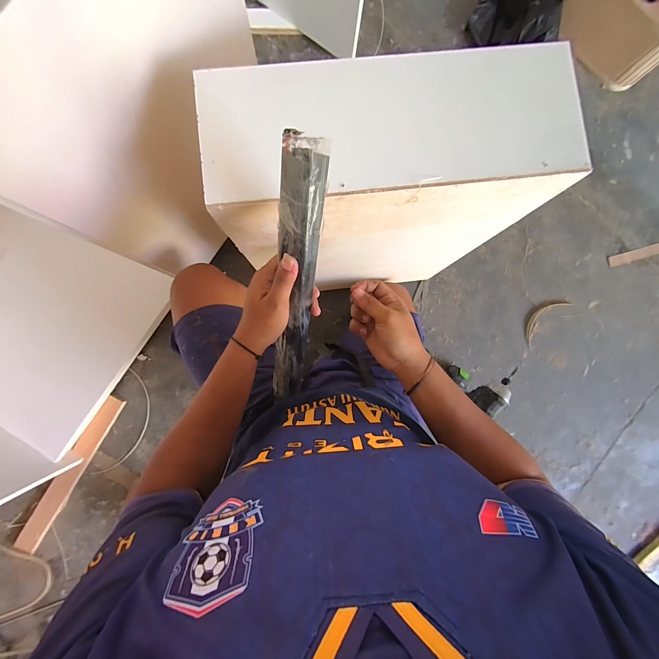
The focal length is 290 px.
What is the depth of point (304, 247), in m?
0.343
